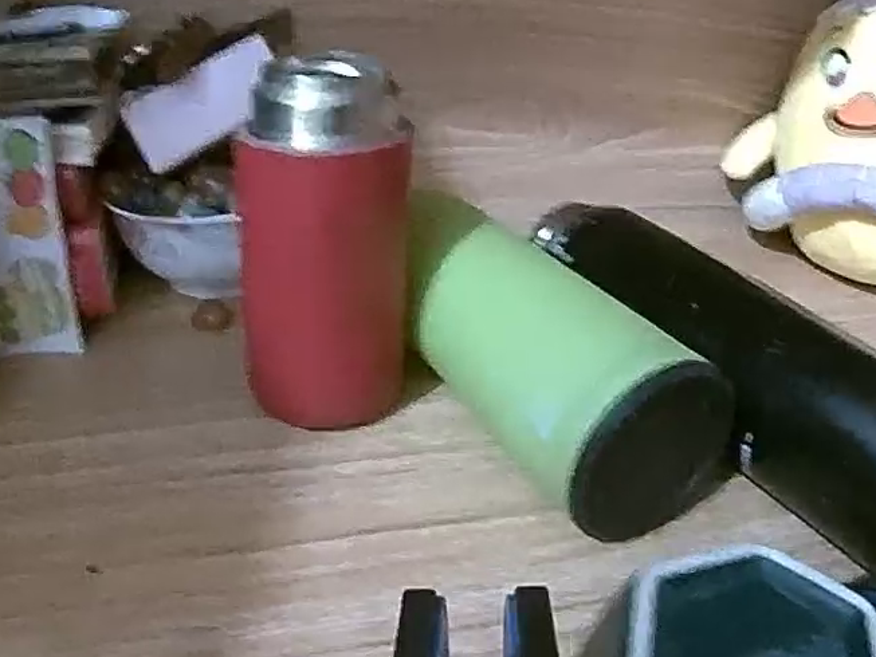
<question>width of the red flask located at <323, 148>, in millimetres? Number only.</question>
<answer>55</answer>
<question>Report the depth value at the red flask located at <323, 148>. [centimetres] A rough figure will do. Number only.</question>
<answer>24</answer>
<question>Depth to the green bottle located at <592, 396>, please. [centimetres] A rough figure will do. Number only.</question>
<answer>23</answer>
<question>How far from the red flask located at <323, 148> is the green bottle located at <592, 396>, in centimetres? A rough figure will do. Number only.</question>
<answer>11</answer>
